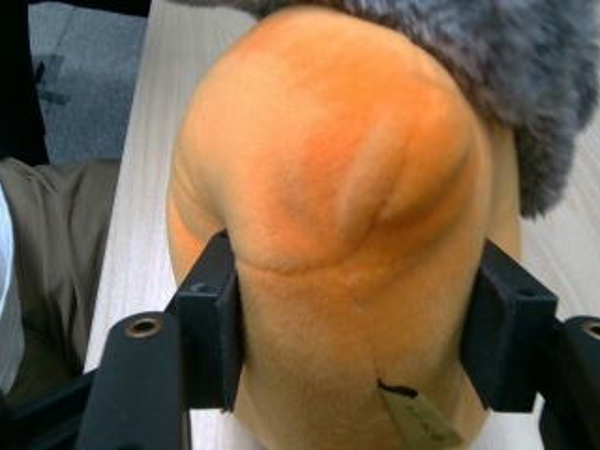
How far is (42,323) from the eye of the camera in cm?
28.4

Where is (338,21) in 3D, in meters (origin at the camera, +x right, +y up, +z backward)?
(0.007, 0.037, -0.074)

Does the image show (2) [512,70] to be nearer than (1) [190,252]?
Yes

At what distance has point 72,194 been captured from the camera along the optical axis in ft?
1.02

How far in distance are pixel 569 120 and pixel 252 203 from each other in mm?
84

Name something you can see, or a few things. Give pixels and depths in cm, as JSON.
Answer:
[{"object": "rounded orange plush toy", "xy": [340, 216], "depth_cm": 6.8}]

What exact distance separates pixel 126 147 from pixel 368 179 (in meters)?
0.20

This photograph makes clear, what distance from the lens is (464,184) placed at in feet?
0.23

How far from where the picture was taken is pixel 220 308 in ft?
0.23

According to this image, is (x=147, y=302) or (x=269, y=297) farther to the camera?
(x=147, y=302)

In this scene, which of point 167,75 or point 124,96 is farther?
point 124,96

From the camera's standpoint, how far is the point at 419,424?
0.08 meters

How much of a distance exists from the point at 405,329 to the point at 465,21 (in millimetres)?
55

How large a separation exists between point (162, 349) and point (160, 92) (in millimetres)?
237

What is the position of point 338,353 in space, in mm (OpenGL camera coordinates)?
(7, -23, -74)

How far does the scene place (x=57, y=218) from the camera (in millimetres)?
294

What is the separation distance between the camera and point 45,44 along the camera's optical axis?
1339 mm

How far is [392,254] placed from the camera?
0.07 meters
